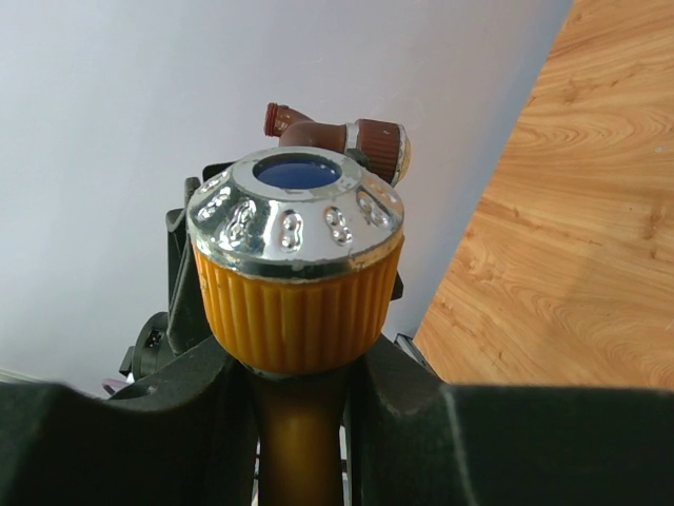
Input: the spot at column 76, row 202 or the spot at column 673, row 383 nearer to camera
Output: the spot at column 673, row 383
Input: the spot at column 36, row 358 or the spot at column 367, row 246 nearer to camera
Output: the spot at column 367, row 246
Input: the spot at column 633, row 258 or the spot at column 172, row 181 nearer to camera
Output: the spot at column 633, row 258
